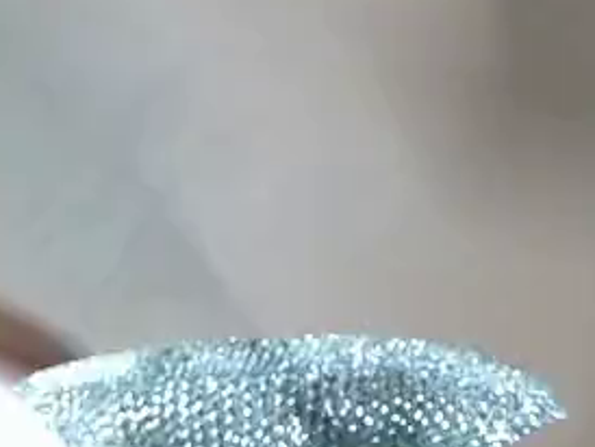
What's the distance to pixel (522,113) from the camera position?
Maybe 0.221 m.
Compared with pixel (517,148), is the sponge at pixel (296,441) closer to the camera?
yes
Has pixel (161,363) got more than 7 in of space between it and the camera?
no
